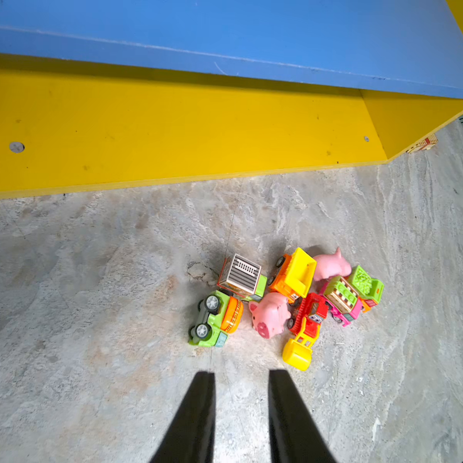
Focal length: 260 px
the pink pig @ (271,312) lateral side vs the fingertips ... right
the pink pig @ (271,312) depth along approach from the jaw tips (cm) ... 11.7
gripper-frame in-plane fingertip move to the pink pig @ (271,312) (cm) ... right by 2.6, down by 7.5
